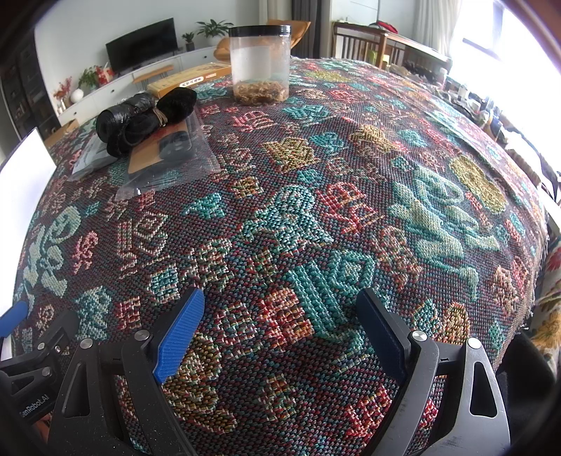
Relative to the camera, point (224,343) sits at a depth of 4 inches.
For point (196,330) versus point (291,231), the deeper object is point (291,231).
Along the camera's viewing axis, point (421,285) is 5 inches out.
